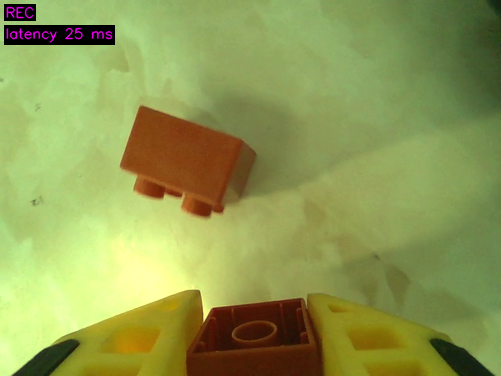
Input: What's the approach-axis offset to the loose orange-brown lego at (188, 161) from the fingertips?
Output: Approx. 0.4 inches
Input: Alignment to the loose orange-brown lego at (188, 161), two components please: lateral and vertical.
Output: Left by 0.7 inches, then up by 1.7 inches
